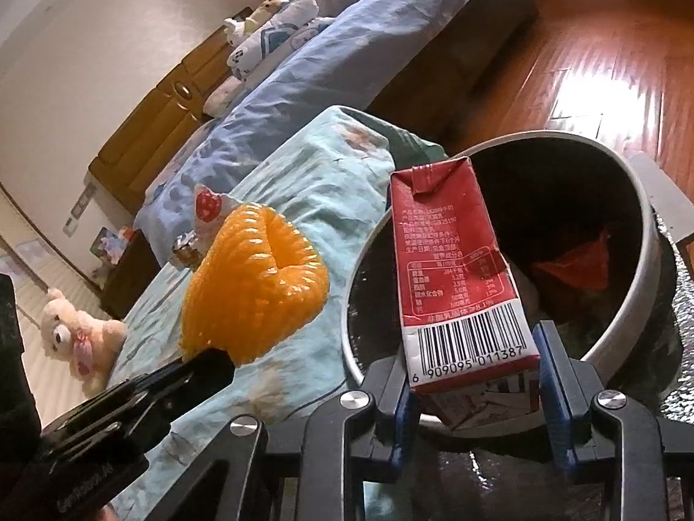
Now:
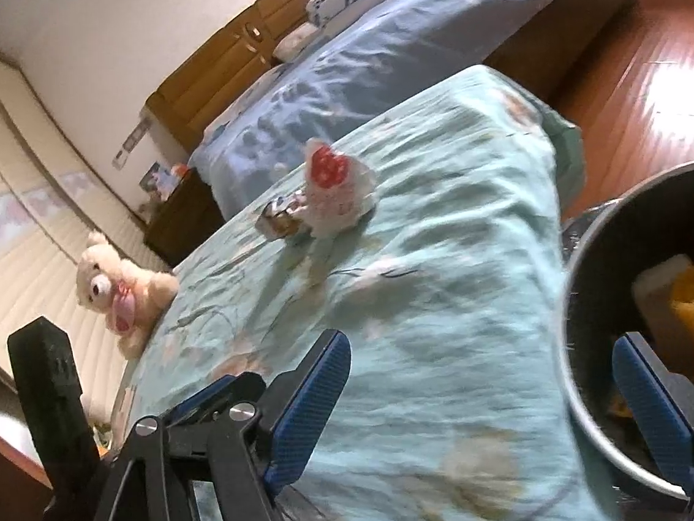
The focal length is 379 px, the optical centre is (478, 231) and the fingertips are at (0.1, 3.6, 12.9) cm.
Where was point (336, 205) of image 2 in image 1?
[214, 233]
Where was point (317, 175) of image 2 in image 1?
[201, 212]
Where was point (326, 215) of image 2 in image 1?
[209, 242]
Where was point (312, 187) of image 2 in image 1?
[198, 222]
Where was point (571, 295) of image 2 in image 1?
[356, 277]
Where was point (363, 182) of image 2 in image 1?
[232, 213]
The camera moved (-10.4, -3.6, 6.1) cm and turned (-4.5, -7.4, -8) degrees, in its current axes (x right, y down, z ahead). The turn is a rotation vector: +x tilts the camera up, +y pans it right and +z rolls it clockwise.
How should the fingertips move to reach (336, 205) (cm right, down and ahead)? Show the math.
Match in image 1: (214, 233)
Lens distortion: too large to triangulate
Depth ~ 27.4 cm
Right of the camera ~ -10.8 cm
Down from the camera ~ -2.0 cm
From the fingertips = (right, down, depth) - fingertips = (-10.8, -2.0, 27.4) - (0.1, 3.6, 12.9) = (-10.9, -5.6, 14.5) cm
Between the fingers? no
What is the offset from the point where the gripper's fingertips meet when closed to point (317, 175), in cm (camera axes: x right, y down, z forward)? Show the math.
Match in image 1: (201, 212)
Lens distortion: too large to triangulate
Depth ~ 26.7 cm
Right of the camera ~ -12.2 cm
Down from the camera ~ -4.2 cm
From the fingertips = (right, down, depth) - fingertips = (-12.2, -4.2, 26.7) - (0.1, 3.6, 12.9) = (-12.3, -7.8, 13.8) cm
Between the fingers? no
